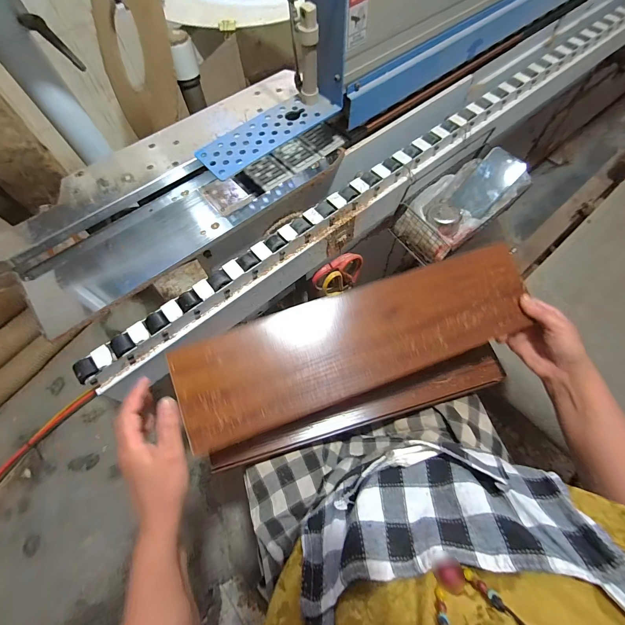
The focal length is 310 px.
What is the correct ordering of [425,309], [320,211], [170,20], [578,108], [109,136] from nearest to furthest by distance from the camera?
[425,309] < [320,211] < [170,20] < [578,108] < [109,136]

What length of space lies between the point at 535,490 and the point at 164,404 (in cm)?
35.7

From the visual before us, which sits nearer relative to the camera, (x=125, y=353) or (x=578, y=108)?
(x=125, y=353)

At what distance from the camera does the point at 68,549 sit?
1.091 metres

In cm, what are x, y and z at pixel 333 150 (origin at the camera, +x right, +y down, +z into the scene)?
(3.7, -28.9, 56.0)

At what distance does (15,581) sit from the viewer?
1.020 meters

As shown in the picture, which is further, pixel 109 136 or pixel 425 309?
pixel 109 136

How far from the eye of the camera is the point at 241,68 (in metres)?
2.152

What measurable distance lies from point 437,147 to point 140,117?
991mm

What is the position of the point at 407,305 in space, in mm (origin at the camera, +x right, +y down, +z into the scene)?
(122, -9, 404)

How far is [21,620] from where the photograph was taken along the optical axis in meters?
0.987

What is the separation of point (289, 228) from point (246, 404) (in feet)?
0.871

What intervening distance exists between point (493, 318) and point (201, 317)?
1.305 ft

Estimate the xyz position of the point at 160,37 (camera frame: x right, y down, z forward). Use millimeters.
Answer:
(-380, -687, 786)

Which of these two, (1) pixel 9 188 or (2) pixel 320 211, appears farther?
(1) pixel 9 188

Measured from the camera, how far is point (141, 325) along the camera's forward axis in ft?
1.373

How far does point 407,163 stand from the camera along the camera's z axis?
0.544m

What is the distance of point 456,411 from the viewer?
20.62 inches

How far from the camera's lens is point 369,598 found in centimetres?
22.5

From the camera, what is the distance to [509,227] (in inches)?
67.33

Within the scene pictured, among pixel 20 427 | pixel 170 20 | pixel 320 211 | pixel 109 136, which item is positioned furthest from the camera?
pixel 109 136

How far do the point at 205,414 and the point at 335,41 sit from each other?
514 millimetres

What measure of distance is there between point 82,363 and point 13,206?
6.862ft
